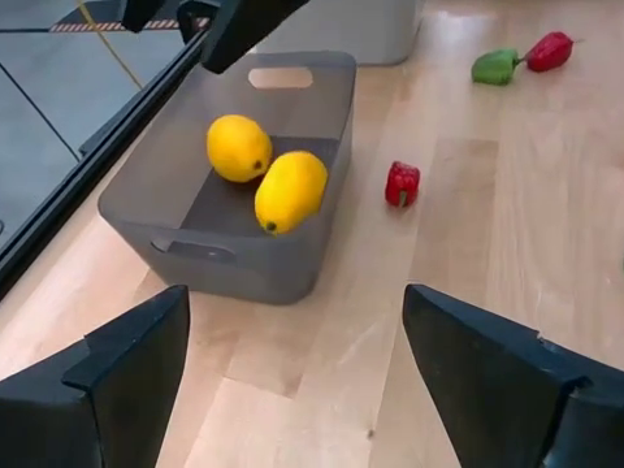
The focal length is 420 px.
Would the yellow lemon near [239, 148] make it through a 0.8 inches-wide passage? no
